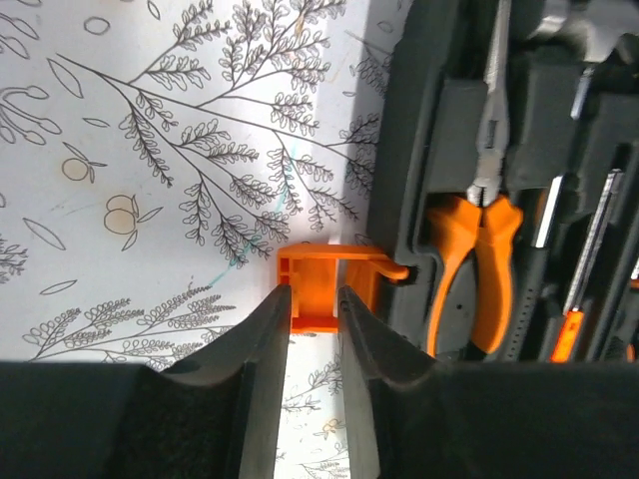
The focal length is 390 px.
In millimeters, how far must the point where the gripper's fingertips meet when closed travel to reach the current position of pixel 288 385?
58

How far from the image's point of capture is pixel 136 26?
0.363 ft

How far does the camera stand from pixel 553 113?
0.495 feet

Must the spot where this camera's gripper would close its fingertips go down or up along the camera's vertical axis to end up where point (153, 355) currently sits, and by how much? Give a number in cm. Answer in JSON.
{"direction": "down", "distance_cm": 2.4}

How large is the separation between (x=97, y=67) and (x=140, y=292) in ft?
0.241

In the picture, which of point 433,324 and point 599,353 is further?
point 599,353

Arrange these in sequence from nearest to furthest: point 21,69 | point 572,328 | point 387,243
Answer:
point 21,69, point 387,243, point 572,328

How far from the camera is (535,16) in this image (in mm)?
137

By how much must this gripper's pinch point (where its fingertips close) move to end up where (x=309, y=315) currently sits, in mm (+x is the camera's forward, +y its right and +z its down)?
(18, -2, 12)

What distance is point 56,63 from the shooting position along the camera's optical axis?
10.6 cm

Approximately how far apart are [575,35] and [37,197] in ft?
0.640

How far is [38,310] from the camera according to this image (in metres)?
0.126

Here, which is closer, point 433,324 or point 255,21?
point 255,21

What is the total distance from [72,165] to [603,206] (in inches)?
8.81

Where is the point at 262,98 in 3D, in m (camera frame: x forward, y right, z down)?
(0.132, -0.021, -0.050)

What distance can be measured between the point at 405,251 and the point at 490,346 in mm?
87

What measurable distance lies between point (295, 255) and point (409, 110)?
0.066m

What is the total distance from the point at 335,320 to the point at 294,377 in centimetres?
3.7

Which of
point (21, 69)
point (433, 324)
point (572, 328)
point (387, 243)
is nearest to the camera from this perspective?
point (21, 69)

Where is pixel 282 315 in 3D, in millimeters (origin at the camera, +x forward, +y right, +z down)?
(122, -13, 22)

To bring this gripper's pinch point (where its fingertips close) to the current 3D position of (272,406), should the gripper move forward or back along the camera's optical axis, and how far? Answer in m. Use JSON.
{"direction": "back", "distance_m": 0.050}

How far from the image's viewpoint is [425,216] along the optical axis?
0.510 feet

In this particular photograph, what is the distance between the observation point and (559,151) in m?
0.160

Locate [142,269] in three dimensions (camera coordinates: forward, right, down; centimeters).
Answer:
(13.5, -6.3, 0.9)

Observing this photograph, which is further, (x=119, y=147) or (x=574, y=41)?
(x=574, y=41)

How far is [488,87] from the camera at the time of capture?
0.458 feet

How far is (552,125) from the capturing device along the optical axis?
0.153 meters
